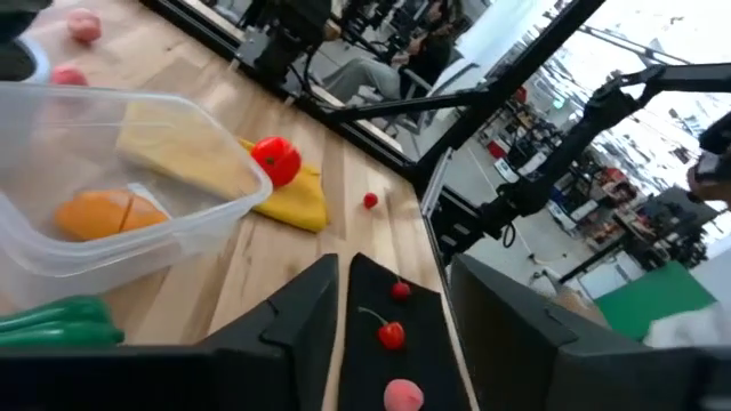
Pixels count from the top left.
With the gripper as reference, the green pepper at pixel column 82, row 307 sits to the left.
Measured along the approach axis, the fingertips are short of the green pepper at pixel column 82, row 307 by 6.9 centimetres.
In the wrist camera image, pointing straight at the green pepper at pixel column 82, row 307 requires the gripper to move down.
